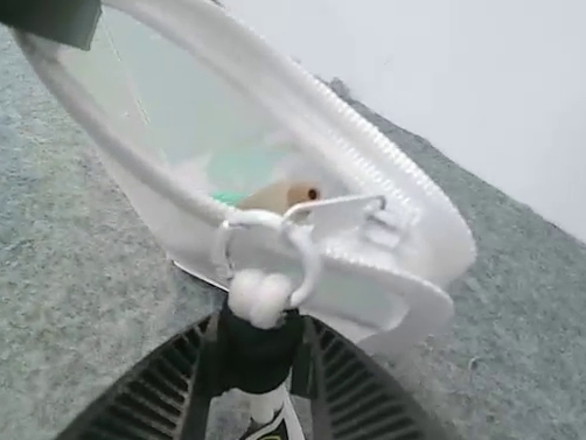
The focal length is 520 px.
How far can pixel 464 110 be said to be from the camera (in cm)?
45.2

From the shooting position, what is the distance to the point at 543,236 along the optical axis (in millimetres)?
376

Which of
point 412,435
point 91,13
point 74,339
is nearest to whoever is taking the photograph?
point 412,435

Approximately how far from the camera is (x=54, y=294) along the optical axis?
275 millimetres

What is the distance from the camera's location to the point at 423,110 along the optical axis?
1.570ft

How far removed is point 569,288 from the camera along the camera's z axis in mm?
342

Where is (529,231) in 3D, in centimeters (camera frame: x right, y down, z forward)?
(16.9, 0.8, 37.8)

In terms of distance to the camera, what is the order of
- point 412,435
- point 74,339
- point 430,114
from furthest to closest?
point 430,114, point 74,339, point 412,435

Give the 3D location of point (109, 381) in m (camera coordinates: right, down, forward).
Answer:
(-0.086, 0.075, 0.246)

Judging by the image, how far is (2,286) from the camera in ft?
0.90

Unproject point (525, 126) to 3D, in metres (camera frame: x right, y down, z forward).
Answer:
(0.185, -0.074, 0.420)

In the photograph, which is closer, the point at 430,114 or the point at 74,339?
the point at 74,339

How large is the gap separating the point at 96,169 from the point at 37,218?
0.05m

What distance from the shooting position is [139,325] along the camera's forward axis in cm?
26.9

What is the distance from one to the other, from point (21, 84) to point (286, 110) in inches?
13.85

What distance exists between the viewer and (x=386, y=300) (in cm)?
13.4

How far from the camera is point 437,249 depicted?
0.12 metres

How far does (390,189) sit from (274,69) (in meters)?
0.04

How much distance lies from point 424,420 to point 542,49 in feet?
1.25

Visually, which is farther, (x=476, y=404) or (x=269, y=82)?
(x=476, y=404)

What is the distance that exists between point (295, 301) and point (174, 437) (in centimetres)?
4.3

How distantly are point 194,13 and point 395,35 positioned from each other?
39.9 cm

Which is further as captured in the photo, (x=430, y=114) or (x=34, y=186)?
(x=430, y=114)
